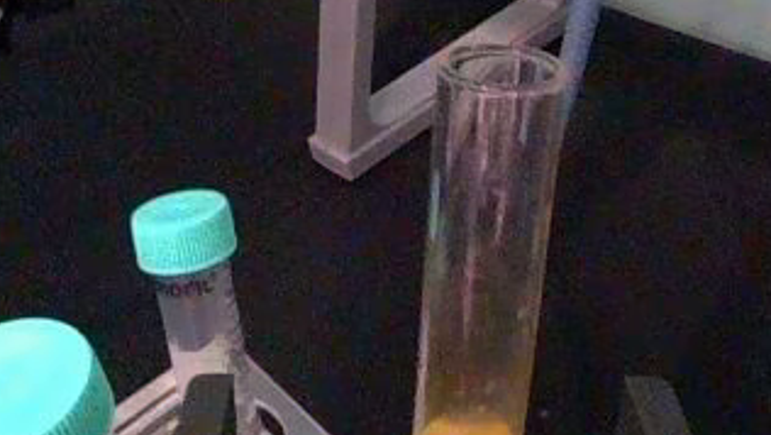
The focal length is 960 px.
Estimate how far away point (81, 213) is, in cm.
40.0
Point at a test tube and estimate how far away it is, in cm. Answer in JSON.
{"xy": [501, 94], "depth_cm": 12.8}
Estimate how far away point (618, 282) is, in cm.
33.8
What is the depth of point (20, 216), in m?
0.403
